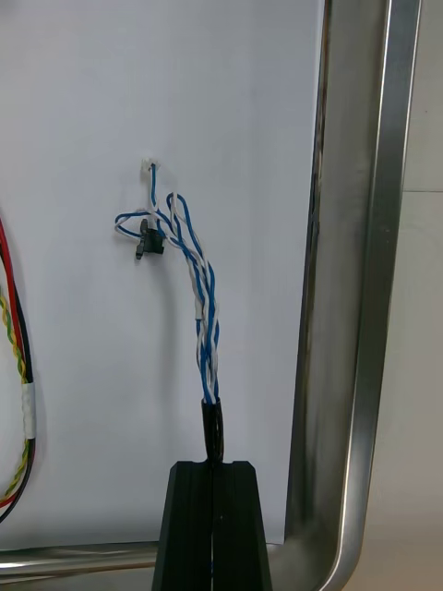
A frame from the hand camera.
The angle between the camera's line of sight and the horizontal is 75 deg.
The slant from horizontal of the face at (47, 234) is 1 deg.
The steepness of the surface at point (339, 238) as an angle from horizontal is 81 deg.
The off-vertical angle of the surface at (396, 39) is 88 deg.
